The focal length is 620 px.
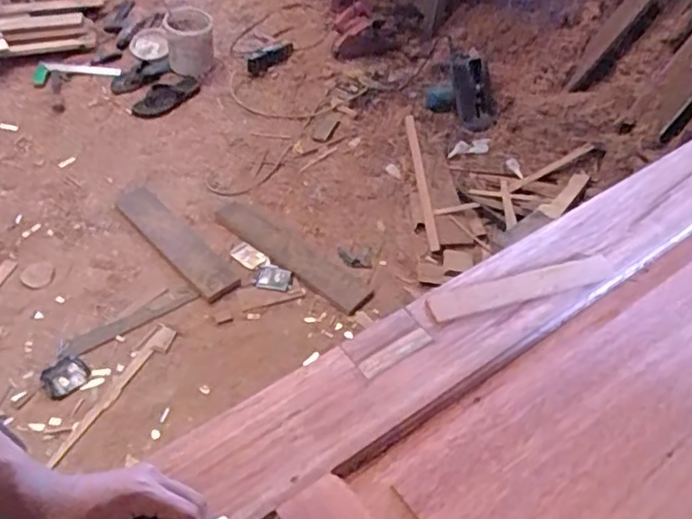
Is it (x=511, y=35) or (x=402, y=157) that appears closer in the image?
(x=402, y=157)

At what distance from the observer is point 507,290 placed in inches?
27.59

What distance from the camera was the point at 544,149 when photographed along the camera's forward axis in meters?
2.198

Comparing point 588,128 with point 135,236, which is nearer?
point 135,236

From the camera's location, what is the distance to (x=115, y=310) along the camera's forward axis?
5.712 feet

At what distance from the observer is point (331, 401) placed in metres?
0.596

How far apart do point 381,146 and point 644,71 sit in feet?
2.999

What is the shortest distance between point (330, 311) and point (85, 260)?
75.2 centimetres

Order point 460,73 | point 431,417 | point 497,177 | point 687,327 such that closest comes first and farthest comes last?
point 431,417
point 687,327
point 497,177
point 460,73

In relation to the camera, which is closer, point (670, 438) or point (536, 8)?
point (670, 438)

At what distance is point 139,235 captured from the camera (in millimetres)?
1926

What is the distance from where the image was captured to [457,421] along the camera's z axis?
60.4 cm

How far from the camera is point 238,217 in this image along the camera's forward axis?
1.999 meters

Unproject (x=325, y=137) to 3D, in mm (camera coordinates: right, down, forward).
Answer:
(-80, -466, 2386)

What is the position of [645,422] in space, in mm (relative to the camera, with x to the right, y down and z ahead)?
(298, 162, 621)

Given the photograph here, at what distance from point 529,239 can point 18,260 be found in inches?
63.16

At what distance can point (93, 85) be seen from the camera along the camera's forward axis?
2.495 metres

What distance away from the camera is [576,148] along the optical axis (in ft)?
6.943

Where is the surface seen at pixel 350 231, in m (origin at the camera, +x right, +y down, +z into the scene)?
(0.014, -0.087, 1.967)

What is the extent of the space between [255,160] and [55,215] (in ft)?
2.239

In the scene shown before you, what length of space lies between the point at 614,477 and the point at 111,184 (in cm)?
191.6

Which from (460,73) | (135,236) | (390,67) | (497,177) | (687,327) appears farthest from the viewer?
(390,67)

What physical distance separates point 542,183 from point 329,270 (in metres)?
0.798
